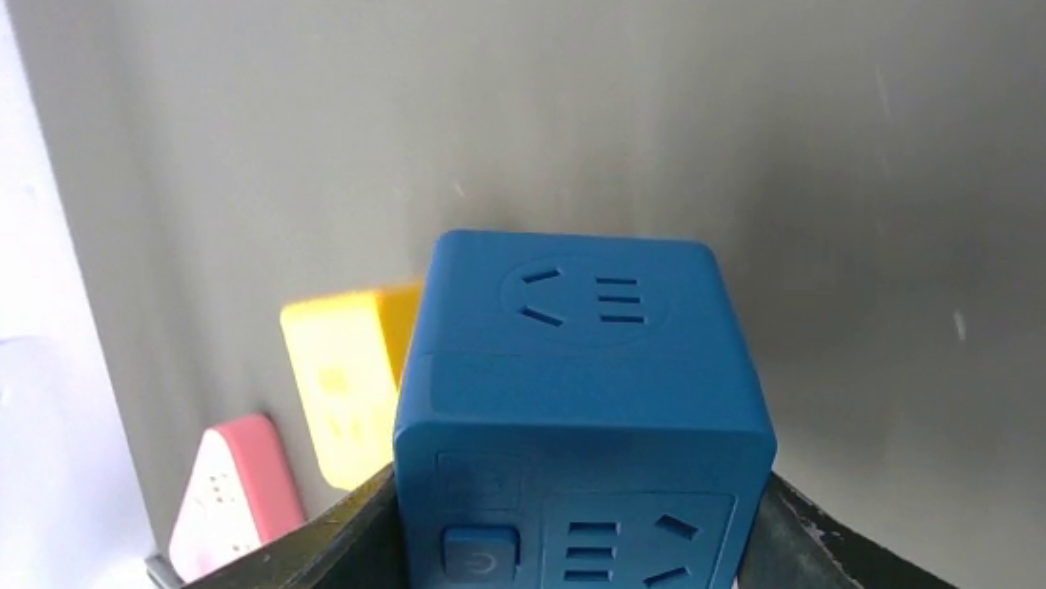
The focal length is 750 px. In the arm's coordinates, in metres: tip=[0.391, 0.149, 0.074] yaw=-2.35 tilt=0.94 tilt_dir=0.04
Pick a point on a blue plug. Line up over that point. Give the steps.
Blue plug: pixel (585, 435)
Spot straight below the gripper: (747, 409)
Gap right in the image ≈ 0.027 m, ignoring height (the point only appears left of the landing spot because of the viewpoint)
Gap up in the image ≈ 0.024 m, ignoring height (the point only appears below the landing spot because of the viewpoint)
Image right, in the arm's axes = (cos(yaw), sin(yaw)) = (cos(-2.35), sin(-2.35)) = (-0.703, -0.711)
Image up, in the arm's axes = (-sin(yaw), cos(yaw)) = (0.711, -0.703)
Move = gap right * image right + gap up * image up = 0.027 * (-0.703, -0.711) + 0.024 * (0.711, -0.703) = (-0.002, -0.036) m
Goal = tip + move = (0.391, 0.149) + (-0.002, -0.036) = (0.389, 0.113) m
Distance to move = sqrt((-0.002)^2 + (-0.036)^2) = 0.036 m
Lined up already (within 0.02 m)? 0.036 >= 0.02, so no
